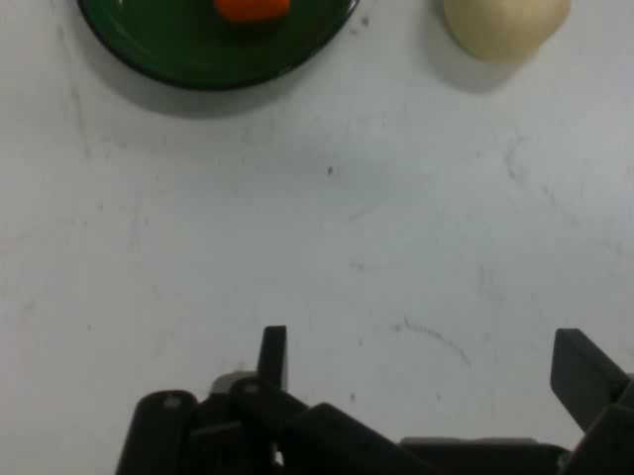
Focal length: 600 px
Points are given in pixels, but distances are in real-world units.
**Question:** Based on this photo, what's the distance between the spot at pixel (609, 39) and the spot at pixel (317, 76)?
**Answer:** 20.7 cm

**Question:** What distance is the spot at pixel (540, 60) from the camera at?
**Answer:** 42.6 cm

**Question:** how far the spot at pixel (221, 239) from the spot at pixel (304, 327)
**Answer:** 8.6 cm

